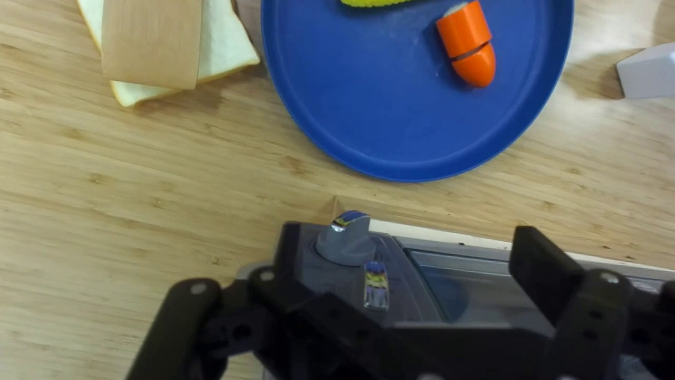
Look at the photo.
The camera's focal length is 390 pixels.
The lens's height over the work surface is 12.7 inches.
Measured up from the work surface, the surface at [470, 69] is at 1.0 inches.
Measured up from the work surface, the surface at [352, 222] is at 4.8 inches.
